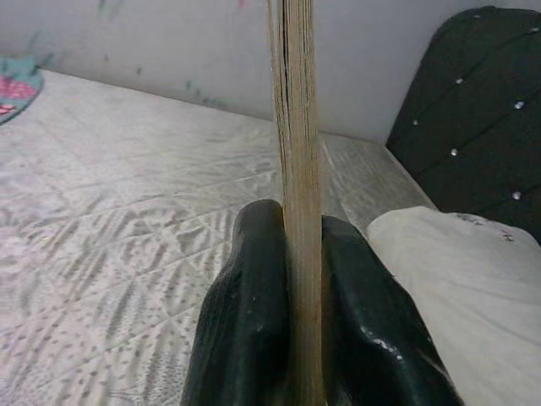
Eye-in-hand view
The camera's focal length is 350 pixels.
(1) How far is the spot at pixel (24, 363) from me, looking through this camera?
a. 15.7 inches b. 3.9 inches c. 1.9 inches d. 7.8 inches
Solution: a.
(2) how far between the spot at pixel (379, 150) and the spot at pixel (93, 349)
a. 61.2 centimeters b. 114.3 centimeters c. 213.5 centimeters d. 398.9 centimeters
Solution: b.
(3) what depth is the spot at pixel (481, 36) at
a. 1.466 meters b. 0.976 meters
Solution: b.
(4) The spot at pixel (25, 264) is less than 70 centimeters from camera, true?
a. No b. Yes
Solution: b.
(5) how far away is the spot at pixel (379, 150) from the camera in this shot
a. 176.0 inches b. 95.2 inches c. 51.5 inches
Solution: c.
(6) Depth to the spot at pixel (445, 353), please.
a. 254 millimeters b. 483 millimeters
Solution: b.
